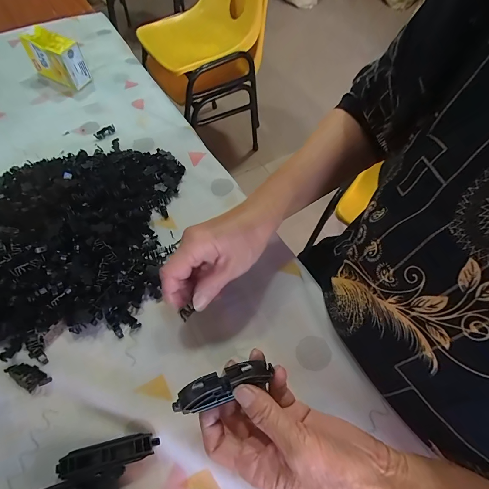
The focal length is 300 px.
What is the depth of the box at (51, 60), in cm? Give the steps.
Edges: (38, 25), (75, 93)
Real size ≈ 13.6 cm
Size in the image = √((75 − 38)² + (93 − 25)²) = 77 px
Depth = focal length × real size / size in the image = 300 × 13.6 / 77 = 53.0 cm
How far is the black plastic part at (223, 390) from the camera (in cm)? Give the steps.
Edges: (171, 406), (274, 368)
Real size ≈ 8.6 cm
Size in the image = √((274 − 171)² + (406 − 368)²) = 110 px
Depth = focal length × real size / size in the image = 300 × 8.6 / 110 = 23.5 cm
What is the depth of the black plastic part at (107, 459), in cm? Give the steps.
Edges: (55, 471), (159, 444)
Real size ≈ 9.0 cm
Size in the image = √((159 − 55)² + (471 − 444)²) = 107 px
Depth = focal length × real size / size in the image = 300 × 9.0 / 107 = 25.2 cm
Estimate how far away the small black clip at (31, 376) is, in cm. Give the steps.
Edges: (4, 369), (51, 381)
Real size ≈ 4.6 cm
Size in the image = √((51 − 4)² + (381 − 369)²) = 49 px
Depth = focal length × real size / size in the image = 300 × 4.6 / 49 = 28.2 cm
